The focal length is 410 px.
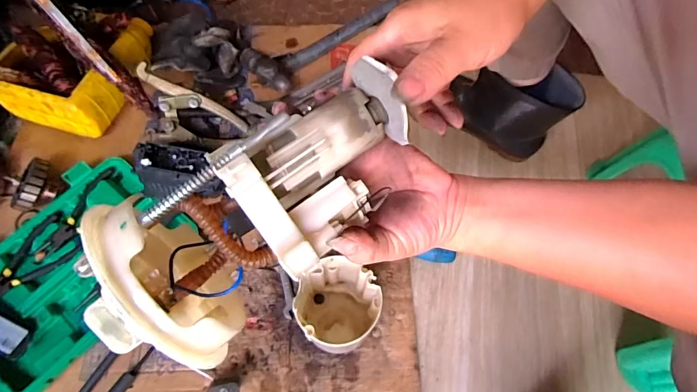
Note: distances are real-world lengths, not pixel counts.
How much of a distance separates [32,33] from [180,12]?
0.281m

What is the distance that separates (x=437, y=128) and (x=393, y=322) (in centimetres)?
34.0

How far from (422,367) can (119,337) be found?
42.7cm

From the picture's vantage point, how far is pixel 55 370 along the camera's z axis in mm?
531

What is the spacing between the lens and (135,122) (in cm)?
70.9

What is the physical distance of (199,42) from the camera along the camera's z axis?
69.5 centimetres

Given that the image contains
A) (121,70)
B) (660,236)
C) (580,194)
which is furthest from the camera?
(121,70)

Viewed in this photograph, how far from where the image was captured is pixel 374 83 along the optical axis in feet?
0.866

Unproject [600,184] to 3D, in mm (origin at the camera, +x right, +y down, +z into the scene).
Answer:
(174, -8, 286)

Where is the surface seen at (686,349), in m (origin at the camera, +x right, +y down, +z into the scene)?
(0.237, 0.108, 0.290)

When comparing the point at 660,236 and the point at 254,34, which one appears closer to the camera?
the point at 660,236

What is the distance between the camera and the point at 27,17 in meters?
0.868

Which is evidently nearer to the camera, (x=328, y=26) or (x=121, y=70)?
(x=121, y=70)

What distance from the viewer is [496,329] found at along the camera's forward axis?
575 millimetres

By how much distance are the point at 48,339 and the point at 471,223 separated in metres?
0.567

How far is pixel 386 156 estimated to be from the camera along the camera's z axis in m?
0.307

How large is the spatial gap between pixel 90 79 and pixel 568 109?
700 mm

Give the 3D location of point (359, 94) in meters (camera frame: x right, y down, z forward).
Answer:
(0.007, -0.066, 0.269)

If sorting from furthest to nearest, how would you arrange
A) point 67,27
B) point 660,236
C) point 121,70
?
point 121,70
point 67,27
point 660,236

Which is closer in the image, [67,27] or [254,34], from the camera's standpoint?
[67,27]

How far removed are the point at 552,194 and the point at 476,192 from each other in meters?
0.051

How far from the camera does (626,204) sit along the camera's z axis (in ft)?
0.876

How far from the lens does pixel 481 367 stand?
1.821 ft
